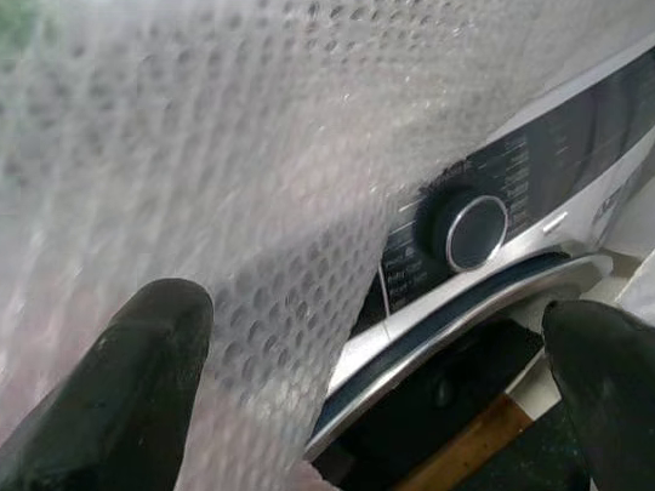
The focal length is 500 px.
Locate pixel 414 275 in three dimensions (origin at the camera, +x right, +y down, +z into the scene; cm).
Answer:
(5.6, 2.0, 32.2)

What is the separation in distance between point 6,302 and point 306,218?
0.086m

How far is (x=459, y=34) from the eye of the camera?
17.3cm

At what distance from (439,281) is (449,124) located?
15.8 centimetres

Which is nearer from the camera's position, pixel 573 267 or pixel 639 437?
pixel 639 437

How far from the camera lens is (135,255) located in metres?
0.114

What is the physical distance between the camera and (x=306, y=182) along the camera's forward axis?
0.517 feet

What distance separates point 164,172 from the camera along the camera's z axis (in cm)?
11.3

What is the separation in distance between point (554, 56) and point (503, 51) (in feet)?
0.221

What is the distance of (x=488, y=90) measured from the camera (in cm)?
21.7

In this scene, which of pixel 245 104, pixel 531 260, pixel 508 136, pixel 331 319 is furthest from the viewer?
pixel 531 260

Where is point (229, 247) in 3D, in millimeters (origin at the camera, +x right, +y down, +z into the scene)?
(-27, 1, 139)

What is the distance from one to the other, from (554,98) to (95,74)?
297 millimetres

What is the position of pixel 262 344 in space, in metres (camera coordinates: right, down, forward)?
(-0.021, 0.032, 0.159)

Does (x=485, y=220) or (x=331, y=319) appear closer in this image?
(x=331, y=319)

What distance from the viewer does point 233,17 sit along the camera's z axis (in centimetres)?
11.2

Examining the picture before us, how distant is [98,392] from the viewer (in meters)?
0.064

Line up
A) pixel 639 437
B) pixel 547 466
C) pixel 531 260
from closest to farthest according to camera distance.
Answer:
1. pixel 639 437
2. pixel 531 260
3. pixel 547 466

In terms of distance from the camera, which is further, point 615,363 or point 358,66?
point 358,66

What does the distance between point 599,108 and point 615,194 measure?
0.467 ft

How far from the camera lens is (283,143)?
0.145 meters

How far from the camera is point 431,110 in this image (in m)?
0.198

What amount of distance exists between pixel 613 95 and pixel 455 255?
0.194 metres
